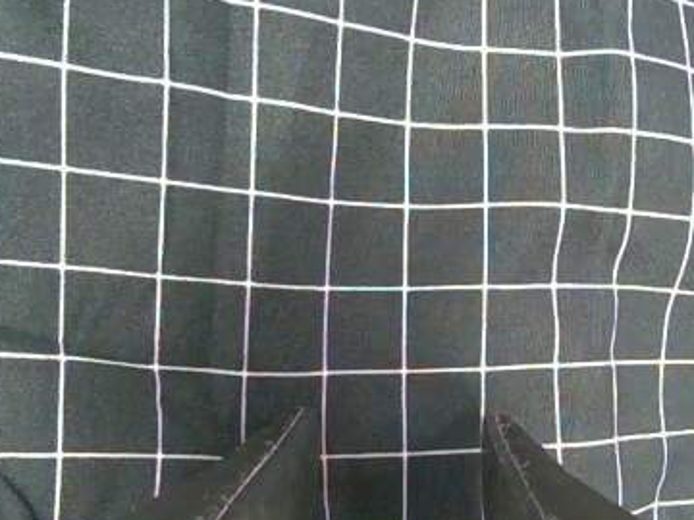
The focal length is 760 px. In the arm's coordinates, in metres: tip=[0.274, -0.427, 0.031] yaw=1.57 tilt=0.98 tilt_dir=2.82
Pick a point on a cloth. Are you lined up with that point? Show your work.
Cloth: at (396, 158)
Going straight down, the gripper lands at: (392, 427)
Offset right in the image ~ -0.001 m
Offset up in the image ~ 0.053 m
Image right, in the arm's axes = (cos(yaw), sin(yaw)) = (cos(1.57), sin(1.57)) = (0.001, 1.000)
Image up, in the arm's axes = (-sin(yaw), cos(yaw)) = (-1.000, 0.001)
Move = offset right * image right + offset up * image up = -0.001 * (0.001, 1.000) + 0.053 * (-1.000, 0.001) = (-0.053, -0.001) m
Goal = tip + move = (0.274, -0.427) + (-0.053, -0.001) = (0.221, -0.428) m
Distance to move = sqrt((-0.053)**2 + (-0.001)**2) = 0.053 m
Lined up (within 0.02 m)? 0.053 >= 0.02, so no
